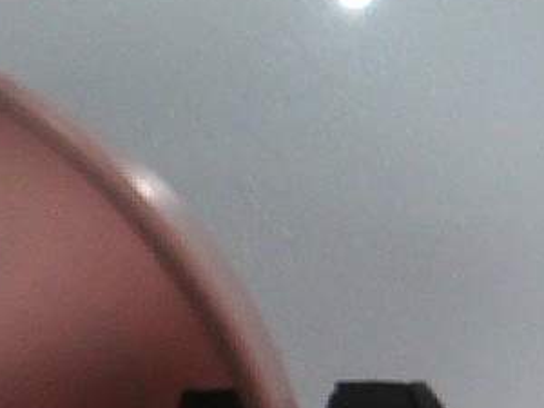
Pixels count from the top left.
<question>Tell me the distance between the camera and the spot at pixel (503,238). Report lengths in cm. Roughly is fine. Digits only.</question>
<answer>29</answer>
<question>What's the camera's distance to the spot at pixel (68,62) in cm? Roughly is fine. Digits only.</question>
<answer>32</answer>
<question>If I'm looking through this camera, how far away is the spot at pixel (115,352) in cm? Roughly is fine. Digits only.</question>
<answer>14</answer>
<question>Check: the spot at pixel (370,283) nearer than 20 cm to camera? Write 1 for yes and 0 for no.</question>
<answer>0</answer>
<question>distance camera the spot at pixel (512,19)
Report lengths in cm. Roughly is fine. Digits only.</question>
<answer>32</answer>
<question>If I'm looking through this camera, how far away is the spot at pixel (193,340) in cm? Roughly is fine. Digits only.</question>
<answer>14</answer>
